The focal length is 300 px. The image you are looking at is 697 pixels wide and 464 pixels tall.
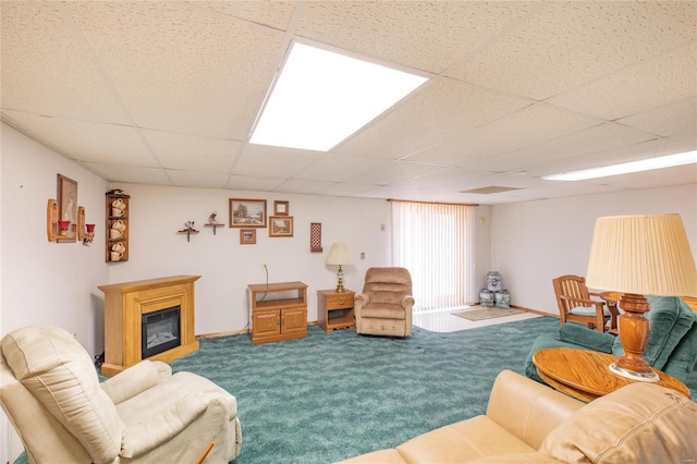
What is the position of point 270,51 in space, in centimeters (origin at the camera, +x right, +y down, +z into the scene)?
(-30, -69, 115)

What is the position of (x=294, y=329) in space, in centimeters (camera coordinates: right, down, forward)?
(-78, 141, 439)

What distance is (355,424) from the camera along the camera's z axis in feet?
7.67

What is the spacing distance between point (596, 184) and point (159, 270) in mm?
6132

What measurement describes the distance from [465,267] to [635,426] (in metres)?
6.10

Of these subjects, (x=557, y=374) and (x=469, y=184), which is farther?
(x=469, y=184)

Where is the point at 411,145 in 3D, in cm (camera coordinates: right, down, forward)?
(48, -67, 233)

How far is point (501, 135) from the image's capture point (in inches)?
83.3

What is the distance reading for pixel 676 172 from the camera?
11.0 ft

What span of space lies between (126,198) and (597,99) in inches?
190

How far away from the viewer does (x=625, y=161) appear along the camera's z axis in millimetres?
2875

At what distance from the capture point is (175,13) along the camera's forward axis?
3.09 ft

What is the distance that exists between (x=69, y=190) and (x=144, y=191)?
4.89 ft

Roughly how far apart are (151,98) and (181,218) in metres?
3.17

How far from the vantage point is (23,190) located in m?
2.03

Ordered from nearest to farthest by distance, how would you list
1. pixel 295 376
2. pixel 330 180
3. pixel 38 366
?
pixel 38 366
pixel 295 376
pixel 330 180

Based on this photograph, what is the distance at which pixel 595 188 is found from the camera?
453cm

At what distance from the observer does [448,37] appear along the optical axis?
106 cm

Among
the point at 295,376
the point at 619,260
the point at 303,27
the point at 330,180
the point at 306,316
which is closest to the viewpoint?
the point at 303,27

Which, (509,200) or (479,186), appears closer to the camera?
(479,186)

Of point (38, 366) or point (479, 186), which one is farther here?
point (479, 186)

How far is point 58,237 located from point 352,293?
11.8ft

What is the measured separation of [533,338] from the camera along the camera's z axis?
14.3 ft
